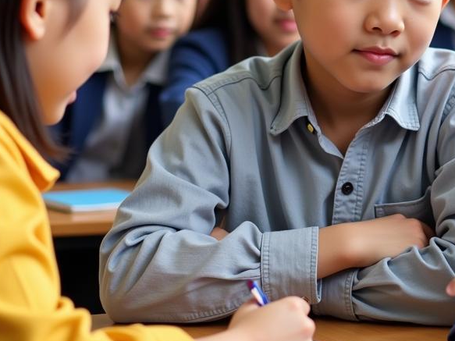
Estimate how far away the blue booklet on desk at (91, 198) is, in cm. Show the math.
Endpoints: (44, 201), (128, 195)
Actual span: about 17.6 cm
Apparent span = sqrt((128 - 44)^2 + (201 - 195)^2) = 84 px
Focal length: about 1120 px
Depth = focal length * actual span / apparent span = 1120 * 17.6 / 84 = 234.7 cm
